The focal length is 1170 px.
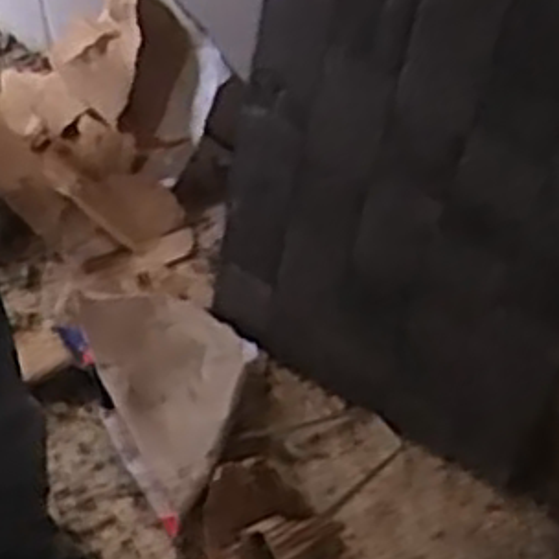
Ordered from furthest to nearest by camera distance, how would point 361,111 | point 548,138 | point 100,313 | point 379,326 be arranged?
point 100,313
point 379,326
point 361,111
point 548,138

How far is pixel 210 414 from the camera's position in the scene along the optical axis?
0.98 metres

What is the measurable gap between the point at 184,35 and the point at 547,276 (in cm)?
41.8

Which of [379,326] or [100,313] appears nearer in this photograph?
[379,326]

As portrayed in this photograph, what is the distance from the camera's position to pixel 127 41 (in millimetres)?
1058

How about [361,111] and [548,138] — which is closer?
[548,138]

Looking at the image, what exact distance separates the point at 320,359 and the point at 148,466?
172mm

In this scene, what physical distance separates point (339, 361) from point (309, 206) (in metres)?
0.15

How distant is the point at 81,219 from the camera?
3.541 ft

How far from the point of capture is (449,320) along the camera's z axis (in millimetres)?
907

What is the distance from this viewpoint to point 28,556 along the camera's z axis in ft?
2.76

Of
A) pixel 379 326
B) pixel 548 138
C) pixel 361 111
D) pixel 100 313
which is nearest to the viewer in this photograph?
pixel 548 138

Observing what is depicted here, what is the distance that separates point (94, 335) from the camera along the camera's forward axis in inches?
40.96

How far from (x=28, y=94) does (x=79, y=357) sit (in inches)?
10.84

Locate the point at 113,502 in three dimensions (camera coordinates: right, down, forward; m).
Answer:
(-0.135, 0.181, 0.963)

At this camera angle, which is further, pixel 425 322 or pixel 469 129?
pixel 425 322

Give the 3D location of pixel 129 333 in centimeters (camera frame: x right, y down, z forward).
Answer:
(-13.2, 4.8, 103.8)

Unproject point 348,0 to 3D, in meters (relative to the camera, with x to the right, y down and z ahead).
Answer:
(0.049, -0.197, 0.819)

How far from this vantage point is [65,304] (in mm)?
1048

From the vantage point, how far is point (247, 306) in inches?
39.61

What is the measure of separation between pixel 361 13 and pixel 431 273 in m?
0.20

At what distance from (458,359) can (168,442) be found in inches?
9.68

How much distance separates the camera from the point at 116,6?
1058 millimetres
